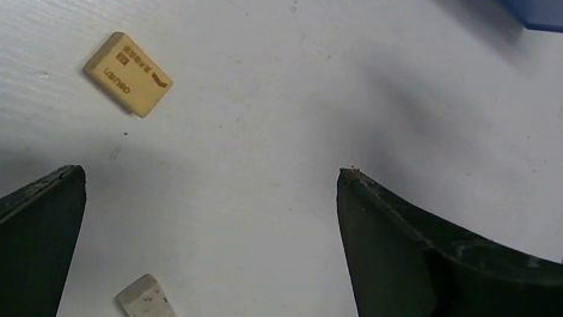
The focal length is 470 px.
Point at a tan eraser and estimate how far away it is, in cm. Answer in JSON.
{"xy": [121, 67], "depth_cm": 19.7}
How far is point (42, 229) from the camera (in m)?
0.117
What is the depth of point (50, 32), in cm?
19.0
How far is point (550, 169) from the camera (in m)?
0.509
